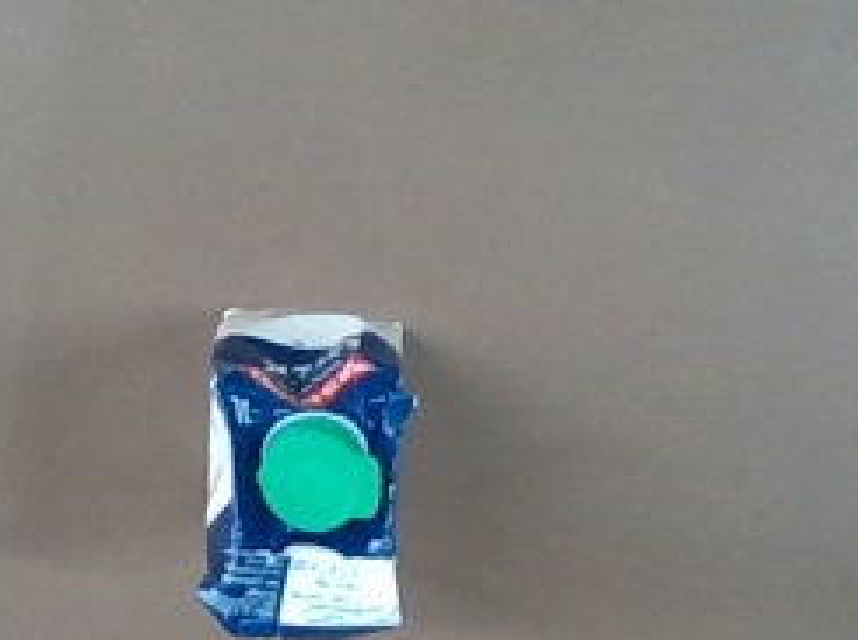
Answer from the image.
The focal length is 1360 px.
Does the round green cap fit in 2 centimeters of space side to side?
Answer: No
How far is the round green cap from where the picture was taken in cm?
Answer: 38.6 centimeters
